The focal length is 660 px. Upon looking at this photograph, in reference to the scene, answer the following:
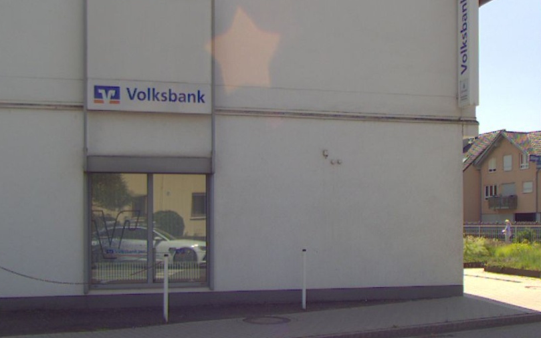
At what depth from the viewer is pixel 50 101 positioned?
11167 millimetres

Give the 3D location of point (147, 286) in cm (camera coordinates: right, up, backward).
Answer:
(-214, -197, -1130)

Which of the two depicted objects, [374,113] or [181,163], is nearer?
[181,163]

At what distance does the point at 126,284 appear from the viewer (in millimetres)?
11234

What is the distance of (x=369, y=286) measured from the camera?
12.2 metres

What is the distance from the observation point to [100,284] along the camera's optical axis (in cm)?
1114

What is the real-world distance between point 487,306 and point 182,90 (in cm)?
621

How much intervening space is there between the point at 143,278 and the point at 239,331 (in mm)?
3306

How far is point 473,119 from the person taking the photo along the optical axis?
13.1 meters

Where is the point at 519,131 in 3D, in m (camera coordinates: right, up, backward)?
(24.33, 3.47, -64.66)

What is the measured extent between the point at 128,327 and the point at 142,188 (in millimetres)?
3024

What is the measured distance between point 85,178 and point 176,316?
2820 mm

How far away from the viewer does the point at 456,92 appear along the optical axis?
12.9 metres

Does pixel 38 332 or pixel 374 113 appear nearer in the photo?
pixel 38 332

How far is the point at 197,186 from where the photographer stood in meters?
12.3

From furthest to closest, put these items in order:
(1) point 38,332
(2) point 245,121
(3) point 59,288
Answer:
(2) point 245,121 → (3) point 59,288 → (1) point 38,332

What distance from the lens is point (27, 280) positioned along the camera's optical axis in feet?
35.6

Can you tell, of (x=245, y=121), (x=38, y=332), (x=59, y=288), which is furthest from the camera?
(x=245, y=121)

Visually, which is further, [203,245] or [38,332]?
[203,245]

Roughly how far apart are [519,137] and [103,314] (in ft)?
194

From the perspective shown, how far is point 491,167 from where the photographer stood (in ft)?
220

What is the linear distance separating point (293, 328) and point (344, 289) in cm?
360

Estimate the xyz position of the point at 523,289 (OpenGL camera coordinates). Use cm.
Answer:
(508, -234, -1308)
